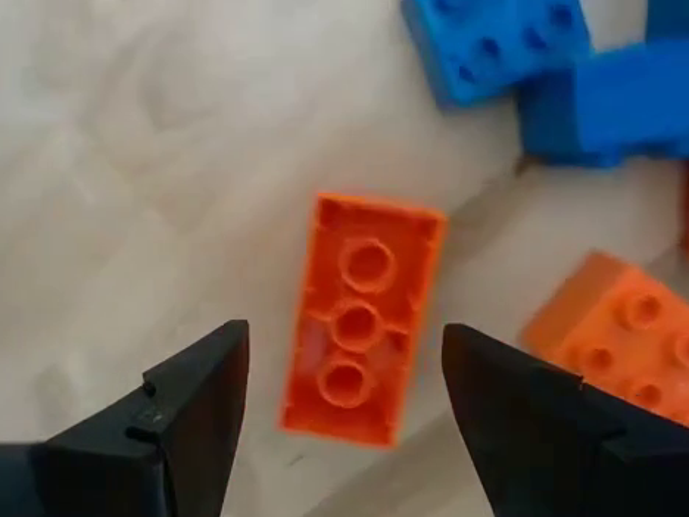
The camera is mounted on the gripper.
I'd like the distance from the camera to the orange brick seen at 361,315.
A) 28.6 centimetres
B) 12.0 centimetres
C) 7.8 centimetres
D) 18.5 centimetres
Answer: B
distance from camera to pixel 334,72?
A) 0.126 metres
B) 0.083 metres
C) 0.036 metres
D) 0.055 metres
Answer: A
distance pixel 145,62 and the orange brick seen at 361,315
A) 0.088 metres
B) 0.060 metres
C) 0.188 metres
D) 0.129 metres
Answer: A
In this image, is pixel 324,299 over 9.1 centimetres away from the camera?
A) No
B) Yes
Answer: B
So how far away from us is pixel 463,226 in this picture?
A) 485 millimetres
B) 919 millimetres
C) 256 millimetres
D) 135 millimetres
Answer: D
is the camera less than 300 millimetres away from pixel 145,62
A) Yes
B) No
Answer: A
